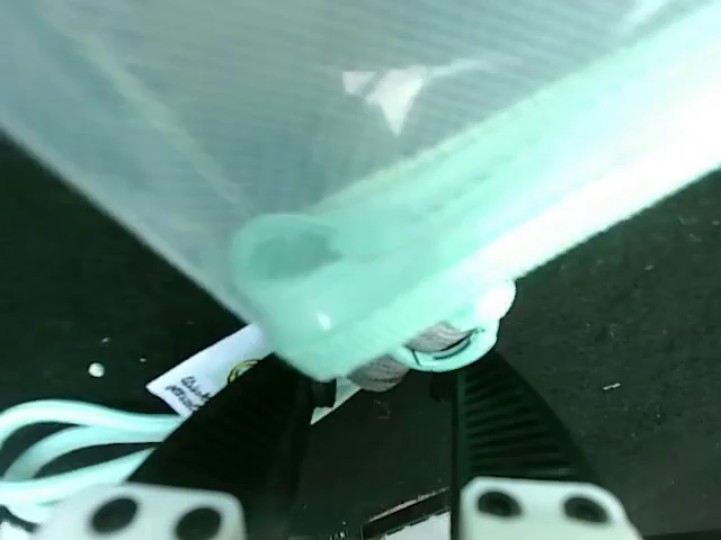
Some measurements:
what's the real distance the point at x=147, y=81 to the point at x=564, y=471 Answer: 8.7 cm
What is the distance between the camera and the point at x=88, y=131? Answer: 7.5 cm
Estimate depth: the point at x=163, y=63. Answer: 6.9 cm
Need depth of the point at x=147, y=81 from the camera. Answer: 7.0 cm
what depth is the point at x=564, y=471 at Answer: 8.3 cm
The point at x=38, y=376 farther than the point at x=397, y=86 by? Answer: 4.1 cm
What distance is the point at x=179, y=185 from the camera at? Answer: 8.4 cm
